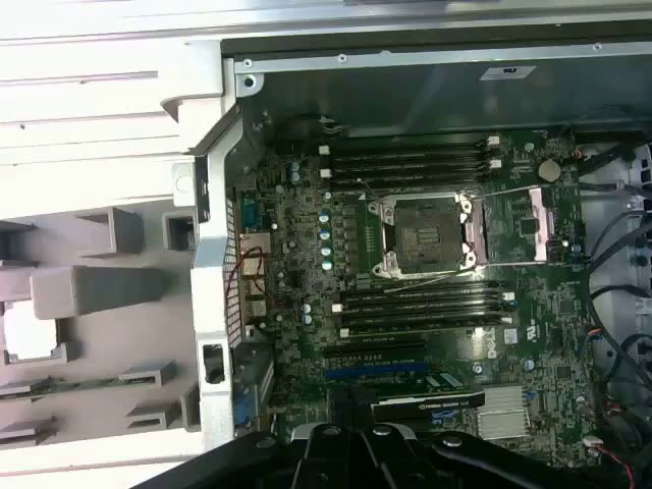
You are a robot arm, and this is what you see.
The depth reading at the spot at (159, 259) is 0.37 m.
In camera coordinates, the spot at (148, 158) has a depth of 0.38 m.
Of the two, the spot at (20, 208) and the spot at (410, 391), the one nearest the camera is the spot at (410, 391).
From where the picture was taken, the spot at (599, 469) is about 0.35 m away.
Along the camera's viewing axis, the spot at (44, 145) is 0.38 m out.
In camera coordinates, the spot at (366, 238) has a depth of 0.36 m.
